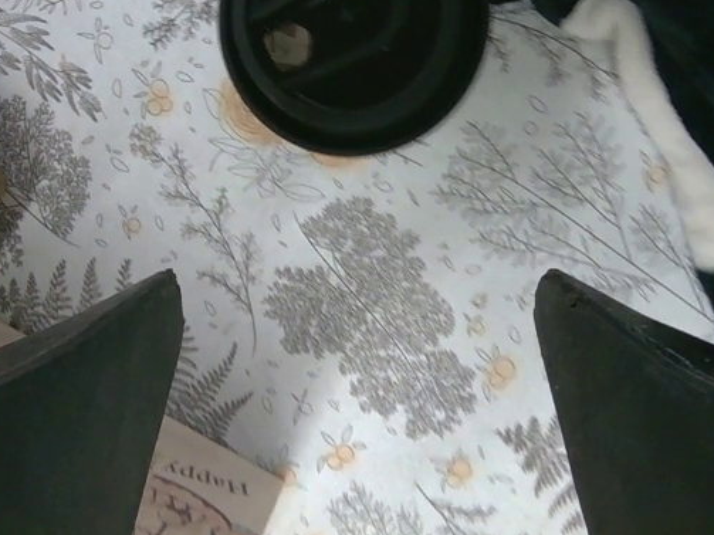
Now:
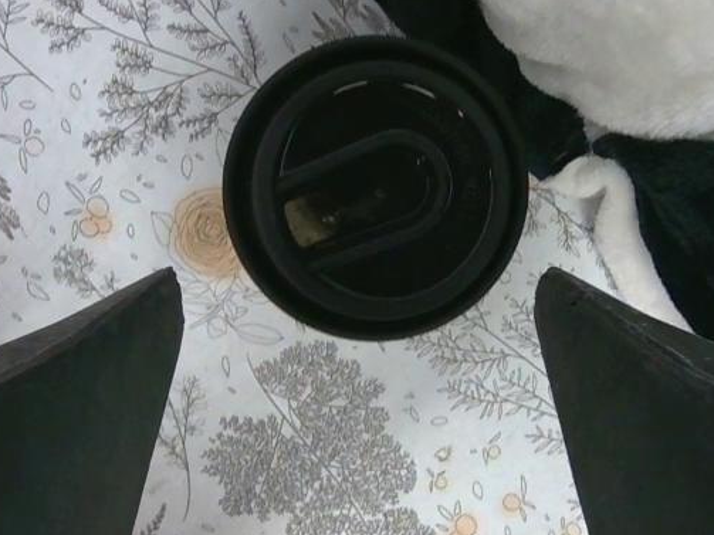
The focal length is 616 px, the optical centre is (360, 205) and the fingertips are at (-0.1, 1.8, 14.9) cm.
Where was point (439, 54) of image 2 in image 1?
out of view
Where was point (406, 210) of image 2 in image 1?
[372, 29]
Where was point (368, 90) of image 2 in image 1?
out of view
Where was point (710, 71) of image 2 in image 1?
out of view
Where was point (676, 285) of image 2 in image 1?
[685, 111]
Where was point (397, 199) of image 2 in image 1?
[363, 20]
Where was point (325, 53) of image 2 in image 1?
out of view
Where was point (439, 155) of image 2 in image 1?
out of view
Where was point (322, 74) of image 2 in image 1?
out of view
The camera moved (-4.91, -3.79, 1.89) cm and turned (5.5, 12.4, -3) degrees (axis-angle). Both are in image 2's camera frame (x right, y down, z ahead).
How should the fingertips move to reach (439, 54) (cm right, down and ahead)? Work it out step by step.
Match in image 1: out of view, so can't triangulate
Depth by eye ≈ 17.2 cm
Right of the camera = (x - centre x) · depth / focal length = (439 - 360) · 17.2 / 616 = 2.2 cm
Down from the camera = (y - centre y) · depth / focal length = (54 - 205) · 17.2 / 616 = -4.2 cm
From the fingertips = (right, down, depth) - fingertips = (2.2, -4.2, 17.2) - (-0.1, 1.8, 14.9) = (2.3, -6.0, 2.3) cm
If I closed now, would that point be between the fingertips? no
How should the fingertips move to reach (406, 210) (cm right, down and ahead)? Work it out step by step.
Match in image 1: (372, 29)
Lens distortion: small
With the camera's turn undone = (372, 29) rotated by (-5.5, -12.4, 3) degrees = (246, 86)
Shift in x = 246 - 406 = -160 px
Pixels from centre = 246 - 360 = -114 px
Depth = (focal length · move right - pixels from centre · move ahead) / shift = (616 · (-4.91) - (-114) · 1.89) / (-160) = (-3024.56 - (-215.46)) / (-160) = -2809.1 / (-160) = 17.6 cm
Right of the camera = (x - centre x) · depth / focal length = (406 - 360) · 17.6 / 616 = 1.3 cm
Down from the camera = (y - centre y) · depth / focal length = (210 - 205) · 17.6 / 616 = 0.1 cm
From the fingertips = (right, down, depth) - fingertips = (1.3, 0.1, 17.6) - (-0.1, 1.8, 14.9) = (1.4, -1.7, 2.7) cm
If I closed now, would that point be between the fingertips? no
